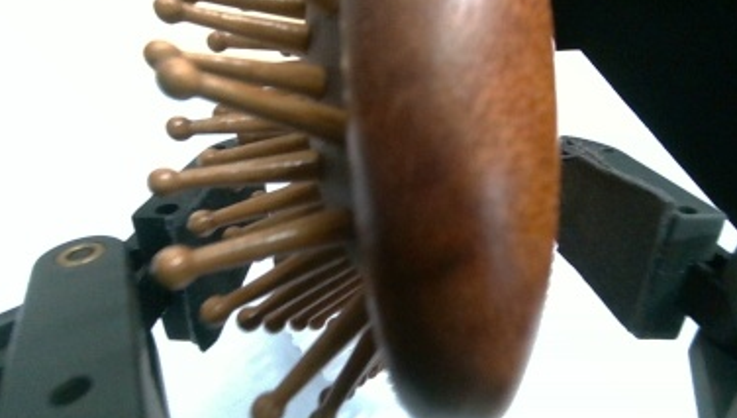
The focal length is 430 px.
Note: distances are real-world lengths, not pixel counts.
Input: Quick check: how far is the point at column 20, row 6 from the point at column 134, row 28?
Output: 5.8 centimetres.
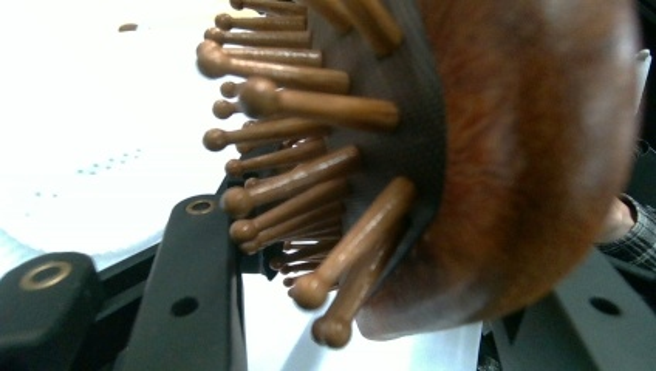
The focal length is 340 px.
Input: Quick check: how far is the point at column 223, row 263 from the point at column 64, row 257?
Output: 3.3 centimetres.
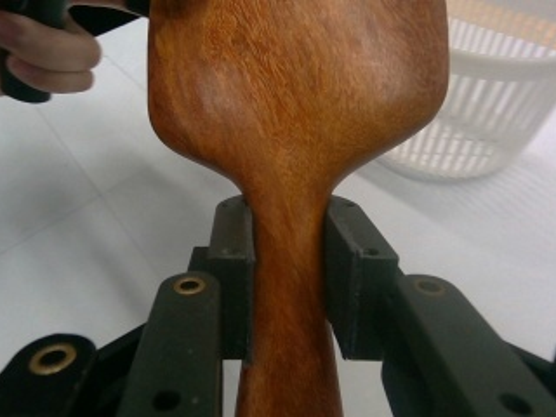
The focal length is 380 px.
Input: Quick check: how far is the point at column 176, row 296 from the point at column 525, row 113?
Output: 23.4 centimetres.
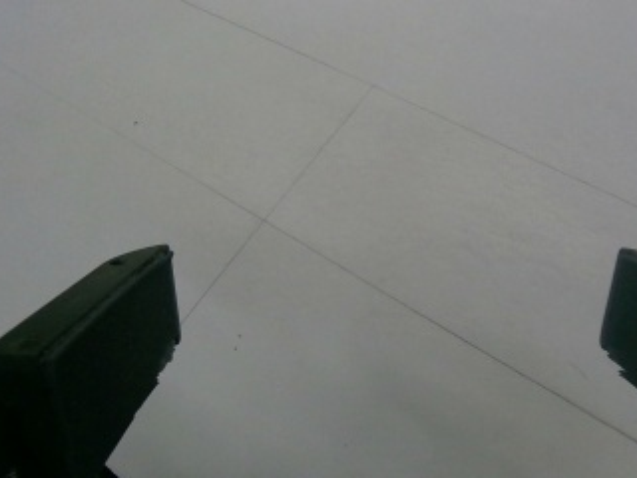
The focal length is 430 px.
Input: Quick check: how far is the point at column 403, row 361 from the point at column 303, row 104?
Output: 13.6 centimetres.
